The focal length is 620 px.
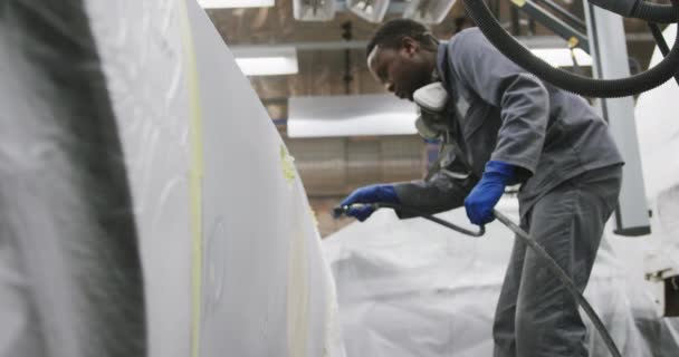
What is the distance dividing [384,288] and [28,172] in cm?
173

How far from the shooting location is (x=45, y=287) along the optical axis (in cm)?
33

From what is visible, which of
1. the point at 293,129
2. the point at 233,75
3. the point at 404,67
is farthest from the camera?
the point at 293,129

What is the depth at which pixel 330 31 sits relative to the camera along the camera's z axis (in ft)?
13.8

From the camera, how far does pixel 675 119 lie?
180 cm

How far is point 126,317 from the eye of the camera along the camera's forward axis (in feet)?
1.19

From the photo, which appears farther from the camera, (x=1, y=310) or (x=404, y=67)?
(x=404, y=67)

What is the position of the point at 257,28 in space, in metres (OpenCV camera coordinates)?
(-0.52, -0.94, 3.92)

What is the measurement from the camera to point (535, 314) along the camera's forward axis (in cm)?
115

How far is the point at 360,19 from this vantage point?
13.3 feet

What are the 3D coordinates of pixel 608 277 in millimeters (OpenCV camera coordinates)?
(824, 303, 1914)

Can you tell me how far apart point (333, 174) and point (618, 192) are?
4.18 metres

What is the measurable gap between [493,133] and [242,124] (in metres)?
0.83

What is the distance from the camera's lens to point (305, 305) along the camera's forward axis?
1051 millimetres

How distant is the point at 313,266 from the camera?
1.18 meters

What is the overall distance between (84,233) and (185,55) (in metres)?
0.20

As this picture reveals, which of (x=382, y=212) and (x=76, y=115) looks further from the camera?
(x=382, y=212)

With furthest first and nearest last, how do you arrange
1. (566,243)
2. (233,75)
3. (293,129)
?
(293,129) > (566,243) > (233,75)

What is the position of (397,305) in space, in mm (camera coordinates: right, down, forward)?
(180, 396, 1952)

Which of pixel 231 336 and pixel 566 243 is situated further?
pixel 566 243

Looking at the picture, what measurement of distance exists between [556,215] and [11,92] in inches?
41.4

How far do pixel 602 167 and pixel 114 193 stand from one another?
3.59 ft

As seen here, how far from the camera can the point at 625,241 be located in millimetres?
2068
